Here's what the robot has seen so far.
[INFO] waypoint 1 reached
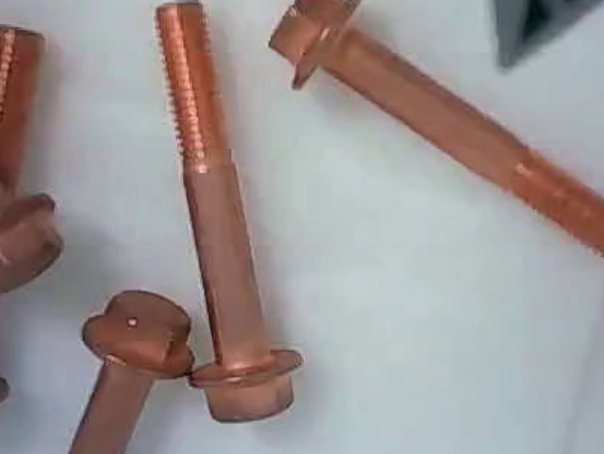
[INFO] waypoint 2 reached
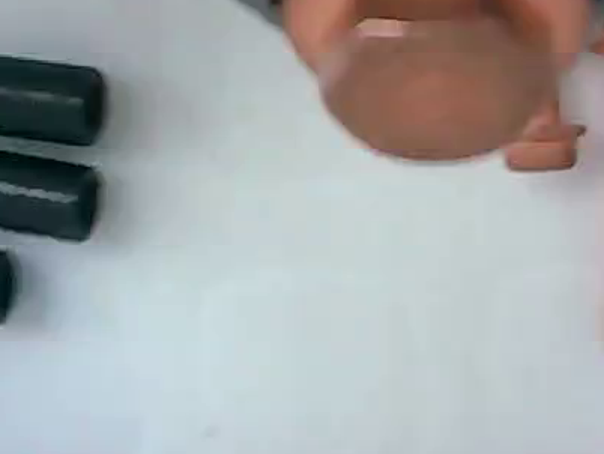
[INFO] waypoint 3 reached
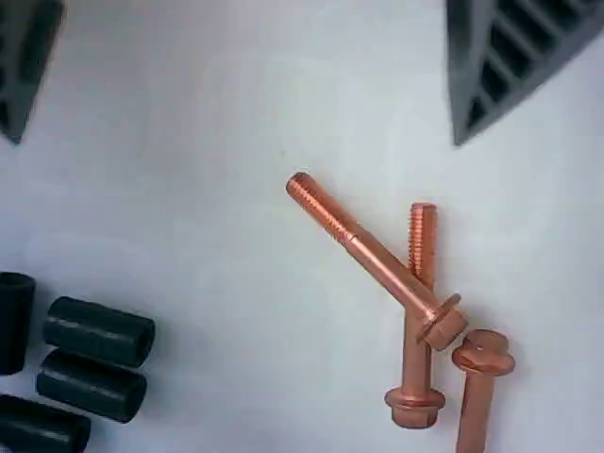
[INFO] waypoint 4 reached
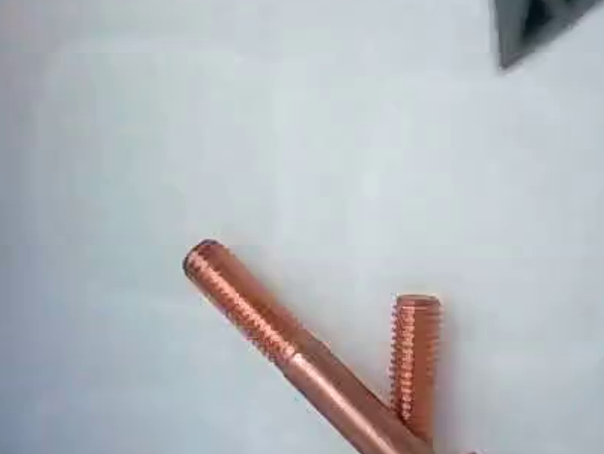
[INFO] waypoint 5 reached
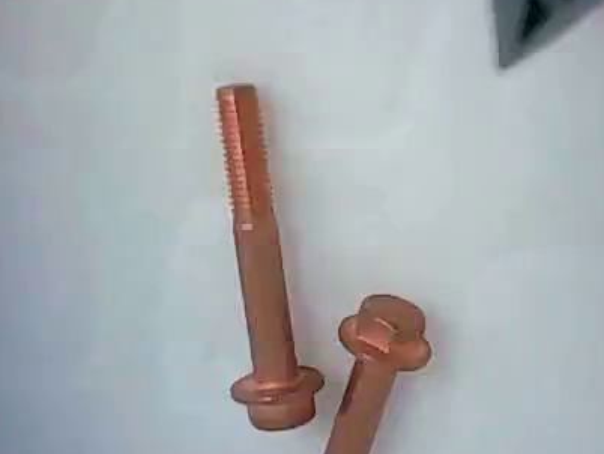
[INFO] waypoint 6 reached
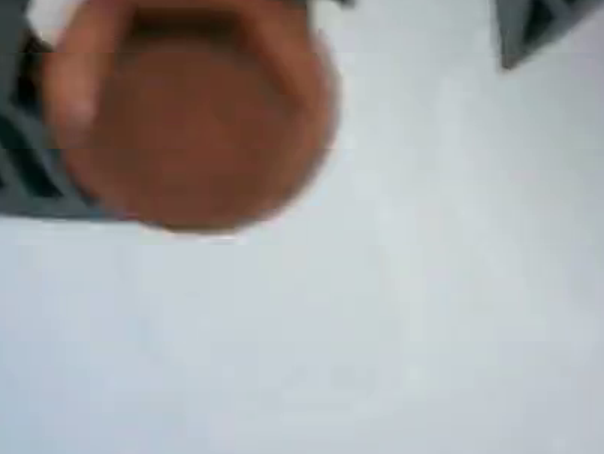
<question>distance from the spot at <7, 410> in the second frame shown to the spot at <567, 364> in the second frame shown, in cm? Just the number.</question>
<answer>19.0</answer>
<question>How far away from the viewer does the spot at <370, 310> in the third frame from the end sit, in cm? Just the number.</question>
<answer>21.0</answer>
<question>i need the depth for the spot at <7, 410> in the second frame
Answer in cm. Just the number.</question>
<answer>23.3</answer>
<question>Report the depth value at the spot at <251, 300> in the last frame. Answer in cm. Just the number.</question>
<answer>22.1</answer>
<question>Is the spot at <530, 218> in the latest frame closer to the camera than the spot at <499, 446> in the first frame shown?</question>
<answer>No</answer>
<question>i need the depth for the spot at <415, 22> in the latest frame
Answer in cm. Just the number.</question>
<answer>23.0</answer>
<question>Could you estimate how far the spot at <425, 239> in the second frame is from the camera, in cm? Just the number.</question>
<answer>23.2</answer>
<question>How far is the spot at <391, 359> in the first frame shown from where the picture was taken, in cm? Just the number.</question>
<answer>20.5</answer>
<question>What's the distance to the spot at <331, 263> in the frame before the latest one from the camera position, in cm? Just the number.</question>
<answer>21.4</answer>
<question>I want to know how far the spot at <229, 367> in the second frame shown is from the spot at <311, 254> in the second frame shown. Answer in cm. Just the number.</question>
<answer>4.7</answer>
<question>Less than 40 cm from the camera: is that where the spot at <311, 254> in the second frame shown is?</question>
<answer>Yes</answer>
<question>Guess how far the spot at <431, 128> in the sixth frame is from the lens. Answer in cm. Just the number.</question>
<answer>23.2</answer>
